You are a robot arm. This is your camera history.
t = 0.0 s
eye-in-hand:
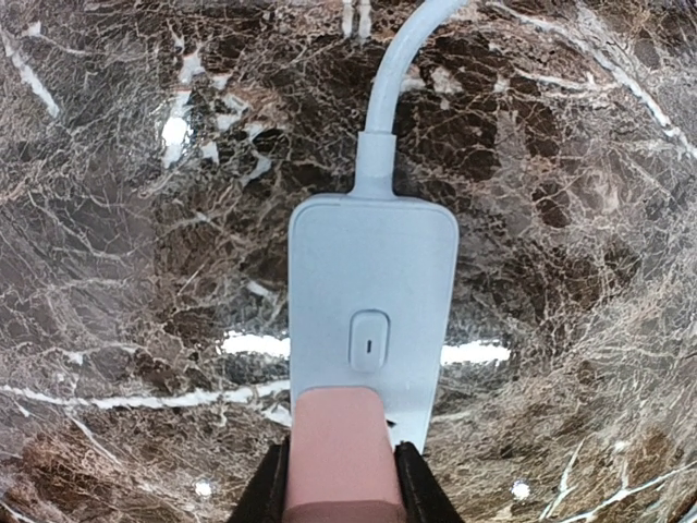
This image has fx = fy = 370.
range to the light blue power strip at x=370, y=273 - 95 millimeters
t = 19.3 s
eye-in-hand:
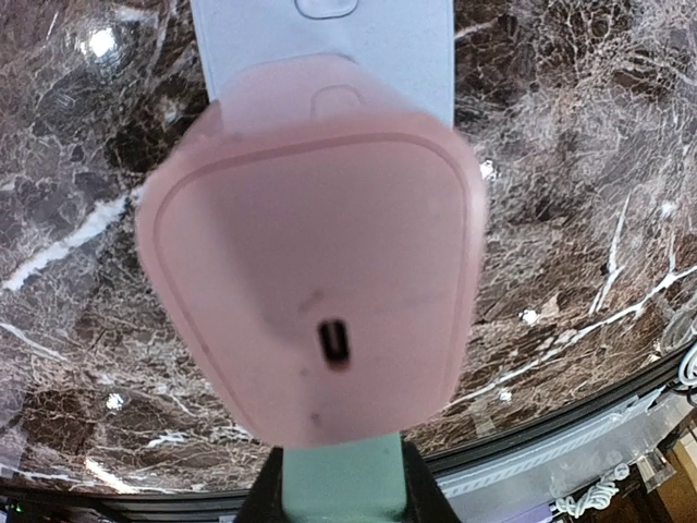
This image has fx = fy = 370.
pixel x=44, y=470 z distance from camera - 185 millimeters
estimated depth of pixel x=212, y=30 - 60 millimeters
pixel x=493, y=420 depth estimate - 213 millimeters
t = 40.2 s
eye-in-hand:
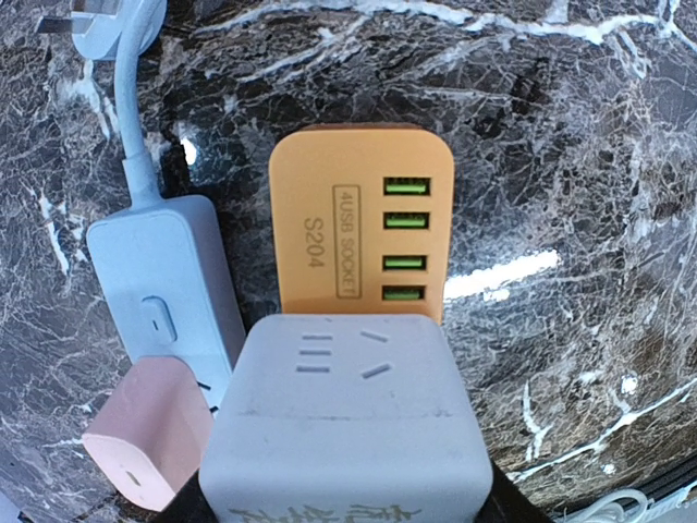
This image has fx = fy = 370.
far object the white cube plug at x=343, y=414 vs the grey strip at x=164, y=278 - The grey strip
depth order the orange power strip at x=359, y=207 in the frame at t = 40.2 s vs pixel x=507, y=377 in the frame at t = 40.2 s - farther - Pixel x=507, y=377 in the frame at t = 40.2 s
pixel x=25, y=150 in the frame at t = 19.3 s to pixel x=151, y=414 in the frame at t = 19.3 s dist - 127 millimeters
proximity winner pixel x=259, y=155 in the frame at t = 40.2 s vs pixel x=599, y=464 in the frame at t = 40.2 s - Pixel x=259, y=155 in the frame at t = 40.2 s
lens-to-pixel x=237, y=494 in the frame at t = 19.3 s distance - 224 millimeters
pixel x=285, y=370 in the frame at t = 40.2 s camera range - 81 millimeters
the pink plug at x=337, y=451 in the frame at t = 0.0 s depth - 80 millimeters
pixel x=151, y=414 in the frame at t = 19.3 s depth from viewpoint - 151 millimeters
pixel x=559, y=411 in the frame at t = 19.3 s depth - 234 millimeters
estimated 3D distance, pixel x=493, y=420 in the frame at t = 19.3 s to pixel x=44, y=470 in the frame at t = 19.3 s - 322 millimeters
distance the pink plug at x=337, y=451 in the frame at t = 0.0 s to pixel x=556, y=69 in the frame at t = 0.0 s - 138 millimeters
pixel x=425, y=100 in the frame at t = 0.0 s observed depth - 108 millimeters
